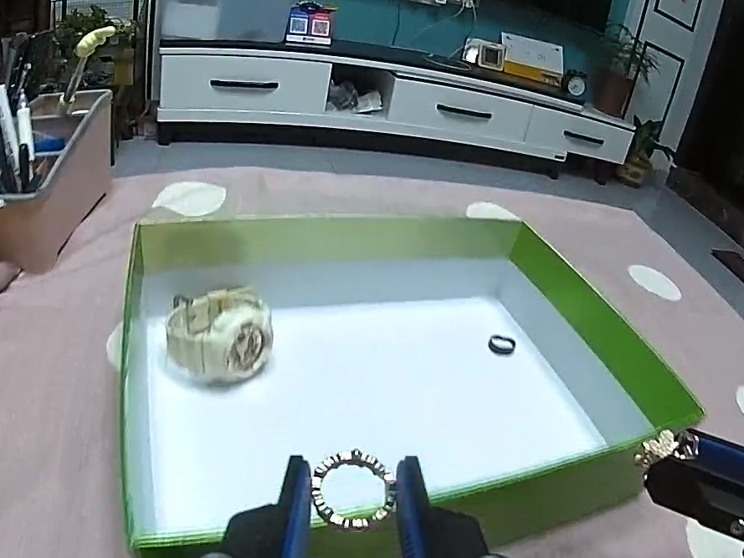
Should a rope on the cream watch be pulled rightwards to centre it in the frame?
yes
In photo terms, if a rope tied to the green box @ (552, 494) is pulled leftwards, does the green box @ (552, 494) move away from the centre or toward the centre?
toward the centre
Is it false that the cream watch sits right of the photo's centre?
yes
